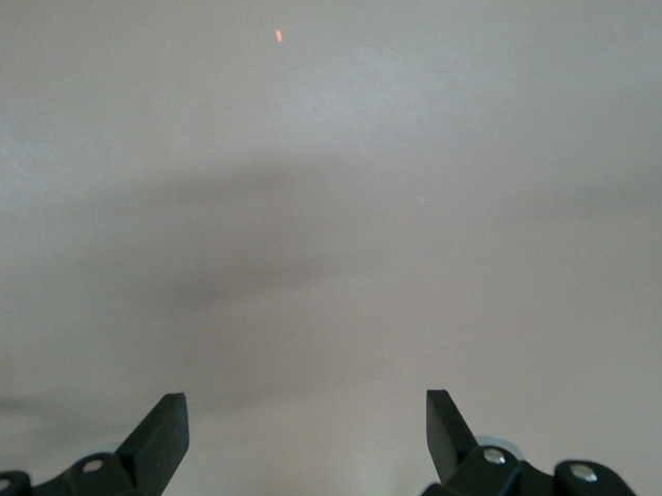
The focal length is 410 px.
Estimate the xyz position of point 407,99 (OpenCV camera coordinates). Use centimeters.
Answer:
(8.2, -15.9, 43.3)

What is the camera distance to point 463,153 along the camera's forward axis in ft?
1.479

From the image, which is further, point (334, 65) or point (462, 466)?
point (334, 65)

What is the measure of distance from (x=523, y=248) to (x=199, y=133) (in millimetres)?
395

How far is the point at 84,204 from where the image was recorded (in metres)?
0.443

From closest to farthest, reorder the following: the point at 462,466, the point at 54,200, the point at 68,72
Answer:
the point at 462,466 → the point at 68,72 → the point at 54,200

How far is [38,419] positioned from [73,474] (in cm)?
53.4

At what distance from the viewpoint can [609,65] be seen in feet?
1.423

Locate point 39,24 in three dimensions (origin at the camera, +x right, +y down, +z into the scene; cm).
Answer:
(-28.4, -21.8, 39.6)

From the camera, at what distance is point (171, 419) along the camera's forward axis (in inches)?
5.28

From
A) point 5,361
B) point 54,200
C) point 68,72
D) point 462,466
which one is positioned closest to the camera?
point 462,466

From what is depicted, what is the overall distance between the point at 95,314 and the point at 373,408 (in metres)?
0.364

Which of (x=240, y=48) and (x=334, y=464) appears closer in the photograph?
(x=240, y=48)

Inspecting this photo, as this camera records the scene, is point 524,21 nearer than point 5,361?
Yes

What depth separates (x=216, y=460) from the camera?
541 millimetres

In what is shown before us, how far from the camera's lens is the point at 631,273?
1.645ft

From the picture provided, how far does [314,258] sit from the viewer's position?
0.474 m

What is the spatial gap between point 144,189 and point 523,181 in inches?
16.77

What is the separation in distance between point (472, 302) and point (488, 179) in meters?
0.152

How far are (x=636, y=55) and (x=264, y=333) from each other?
0.520m

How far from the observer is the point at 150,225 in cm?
45.3

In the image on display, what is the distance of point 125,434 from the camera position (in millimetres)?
520

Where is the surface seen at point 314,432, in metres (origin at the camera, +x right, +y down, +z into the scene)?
(-0.022, 0.247, 0.538)
